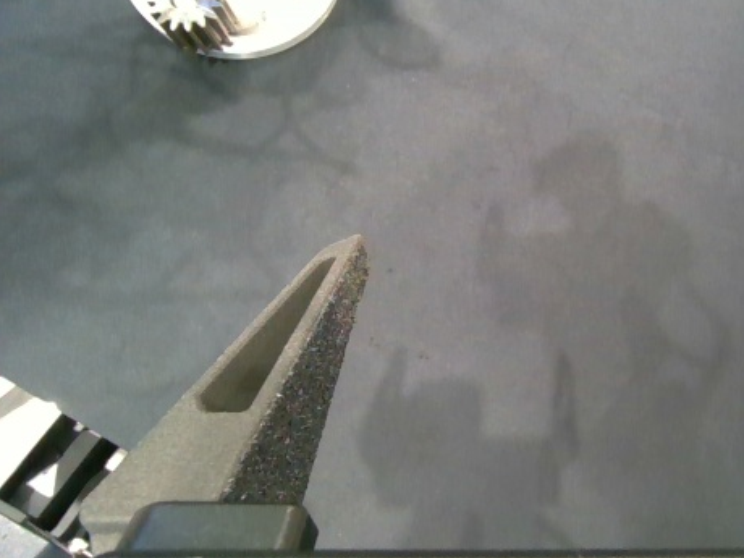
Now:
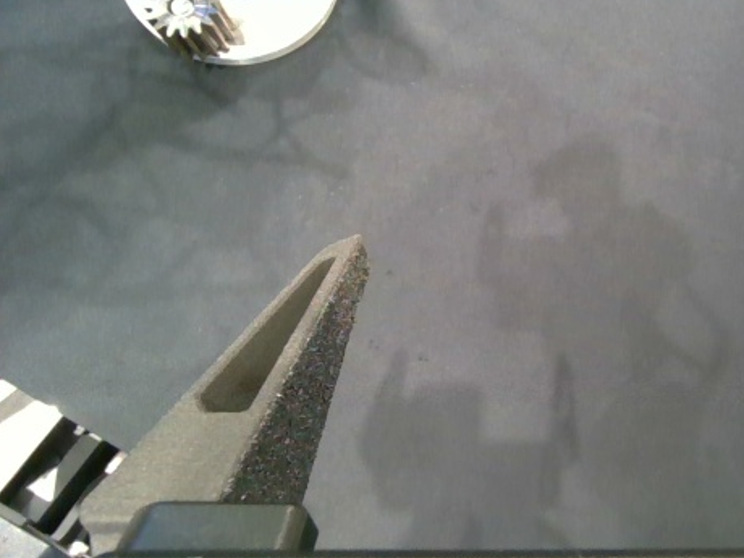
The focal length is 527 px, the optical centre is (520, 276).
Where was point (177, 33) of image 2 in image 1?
[180, 26]
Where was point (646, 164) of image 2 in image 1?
[648, 161]
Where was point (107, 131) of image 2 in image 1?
[106, 127]
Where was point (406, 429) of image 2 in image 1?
[407, 427]
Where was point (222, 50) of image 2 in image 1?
[225, 44]
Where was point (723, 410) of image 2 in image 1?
[725, 408]
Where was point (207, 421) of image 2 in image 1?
on the gripper
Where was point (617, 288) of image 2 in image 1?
[618, 286]
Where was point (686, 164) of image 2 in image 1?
[689, 161]
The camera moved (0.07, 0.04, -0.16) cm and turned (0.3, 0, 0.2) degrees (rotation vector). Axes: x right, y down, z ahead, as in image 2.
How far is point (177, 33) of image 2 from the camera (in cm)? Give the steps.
In image 1: (180, 26)
Lens distortion: small
Corrected for the turn = (180, 26) rotated by (-0.3, 0, -0.2) degrees = (180, 31)
Shift in x = 180 - 177 = 3 px, too small to triangulate
Depth by eye ≈ 32.1 cm
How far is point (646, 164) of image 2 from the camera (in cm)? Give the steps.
In image 1: (648, 161)
Lens distortion: small
Corrected for the turn = (648, 161) rotated by (-0.3, 0, -0.2) degrees = (647, 163)
Shift in x = 647 - 646 = 1 px, too small to triangulate
Depth by eye ≈ 37.3 cm
